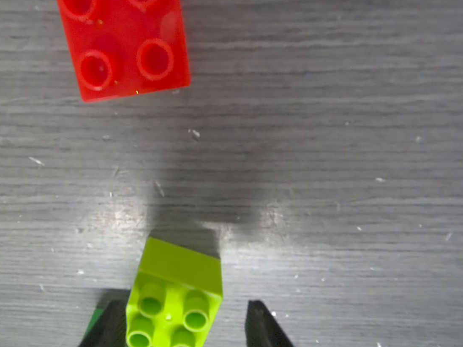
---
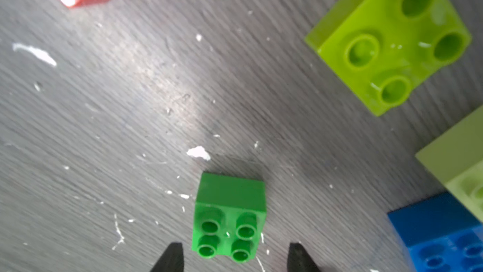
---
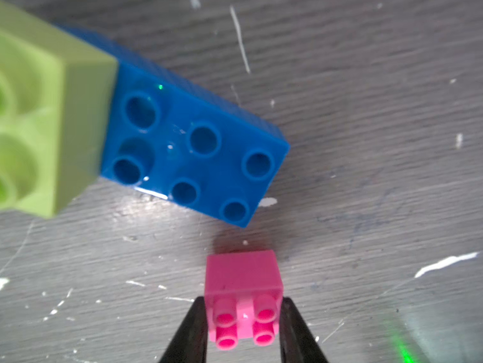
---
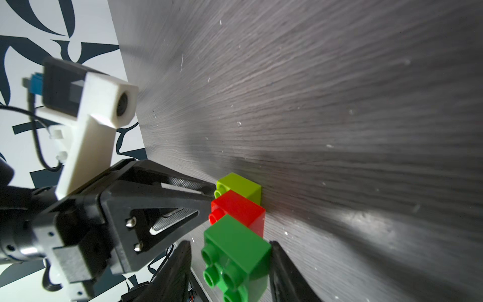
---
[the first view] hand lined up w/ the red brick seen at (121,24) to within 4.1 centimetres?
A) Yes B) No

B

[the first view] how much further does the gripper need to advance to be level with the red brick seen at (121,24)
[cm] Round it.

2 centimetres.

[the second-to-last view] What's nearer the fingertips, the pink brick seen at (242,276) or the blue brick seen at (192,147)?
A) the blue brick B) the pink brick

B

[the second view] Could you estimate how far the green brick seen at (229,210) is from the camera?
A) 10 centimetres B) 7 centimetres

A

